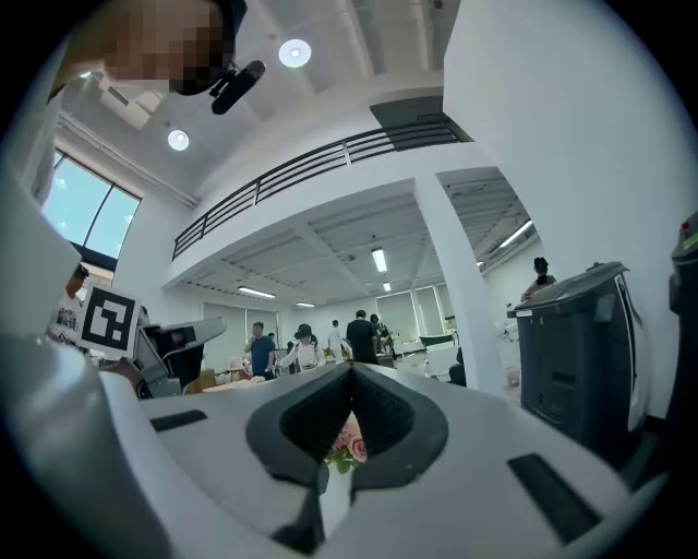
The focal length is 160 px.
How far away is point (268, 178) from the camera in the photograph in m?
2.325

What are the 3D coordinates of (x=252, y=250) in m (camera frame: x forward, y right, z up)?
(2.579, -1.747, 0.540)

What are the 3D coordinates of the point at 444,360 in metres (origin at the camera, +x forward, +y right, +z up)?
(3.413, 2.181, -1.890)

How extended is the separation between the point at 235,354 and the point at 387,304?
5.469 m

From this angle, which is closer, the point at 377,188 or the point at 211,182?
the point at 377,188

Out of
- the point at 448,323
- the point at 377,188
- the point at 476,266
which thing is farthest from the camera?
the point at 448,323

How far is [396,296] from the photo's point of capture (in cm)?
615.0

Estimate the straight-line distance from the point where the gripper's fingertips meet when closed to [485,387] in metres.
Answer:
1.404

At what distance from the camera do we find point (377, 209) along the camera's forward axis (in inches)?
85.32

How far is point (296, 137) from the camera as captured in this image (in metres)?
2.537

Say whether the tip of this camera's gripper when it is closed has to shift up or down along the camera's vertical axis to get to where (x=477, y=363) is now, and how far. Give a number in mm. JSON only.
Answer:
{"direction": "down", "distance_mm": 520}

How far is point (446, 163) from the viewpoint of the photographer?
1.345 m

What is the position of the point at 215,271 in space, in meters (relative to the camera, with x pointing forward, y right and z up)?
(2.981, -3.006, 0.225)

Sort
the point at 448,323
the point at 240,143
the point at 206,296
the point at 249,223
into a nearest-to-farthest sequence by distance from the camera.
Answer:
the point at 249,223 → the point at 240,143 → the point at 206,296 → the point at 448,323

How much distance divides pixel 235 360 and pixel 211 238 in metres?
3.512

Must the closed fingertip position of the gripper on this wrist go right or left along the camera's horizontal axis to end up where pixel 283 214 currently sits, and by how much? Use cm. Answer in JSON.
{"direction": "left", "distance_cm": 78.7}

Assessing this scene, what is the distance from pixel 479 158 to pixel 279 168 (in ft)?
9.065

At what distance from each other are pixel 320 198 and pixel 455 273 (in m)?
1.476

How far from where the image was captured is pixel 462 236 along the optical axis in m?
1.152

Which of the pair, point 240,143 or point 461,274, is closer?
point 461,274

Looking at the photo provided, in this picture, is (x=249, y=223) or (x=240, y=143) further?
(x=240, y=143)

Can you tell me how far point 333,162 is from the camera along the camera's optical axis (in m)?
2.000

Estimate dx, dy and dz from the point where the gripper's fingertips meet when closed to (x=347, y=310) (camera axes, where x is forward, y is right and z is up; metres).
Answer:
(5.758, -0.194, -0.995)

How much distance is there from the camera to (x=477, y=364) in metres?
0.925

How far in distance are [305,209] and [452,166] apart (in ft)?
5.220

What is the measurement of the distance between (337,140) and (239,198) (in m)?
1.891

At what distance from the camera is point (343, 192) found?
5.113ft
